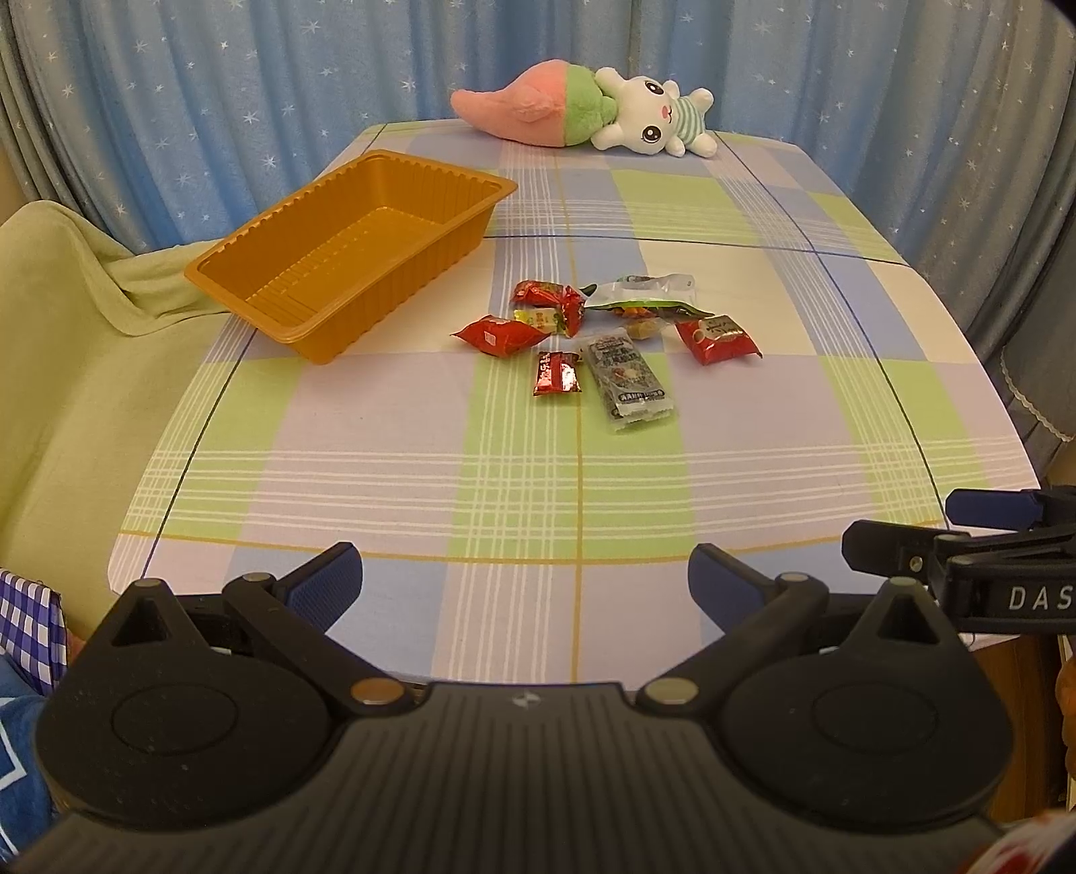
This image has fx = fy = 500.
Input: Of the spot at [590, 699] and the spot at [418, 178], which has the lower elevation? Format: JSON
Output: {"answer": "spot at [418, 178]"}
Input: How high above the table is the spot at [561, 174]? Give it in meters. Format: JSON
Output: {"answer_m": 0.000}
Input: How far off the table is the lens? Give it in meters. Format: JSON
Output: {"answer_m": 0.279}
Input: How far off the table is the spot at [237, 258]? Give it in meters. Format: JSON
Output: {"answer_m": 0.047}
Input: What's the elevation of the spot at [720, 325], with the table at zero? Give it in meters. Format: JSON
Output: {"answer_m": 0.029}
